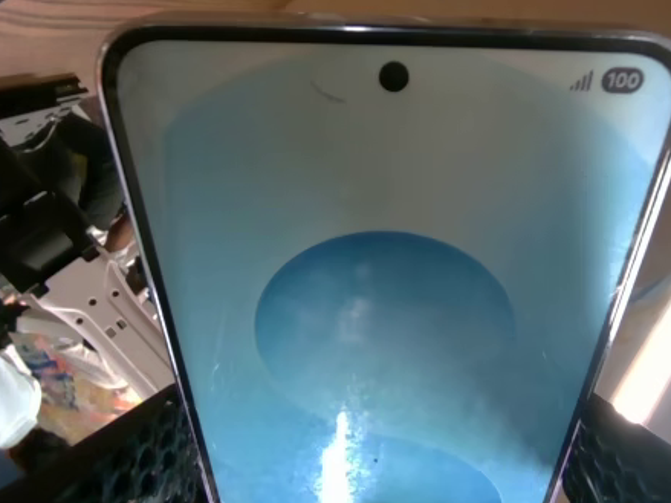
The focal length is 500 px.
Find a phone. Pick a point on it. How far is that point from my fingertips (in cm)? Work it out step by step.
Where the fingertips would meet: pixel (379, 409), depth ≈ 9.5 cm
Phone: pixel (395, 178), depth ≈ 6.7 cm
Forward = object depth − fingertip depth = 6.7 − 9.5 = -2.8 cm
Right of the fingertips ≈ 0.2 cm
Down from the fingertips ≈ -4.1 cm
Distance = √(forward² + right² + down²) = √((-2.8)² + 0.2² + (-4.1)²) = 5.0 cm
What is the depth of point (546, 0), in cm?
75.1
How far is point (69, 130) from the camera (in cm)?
152.9
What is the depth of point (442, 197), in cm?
6.8
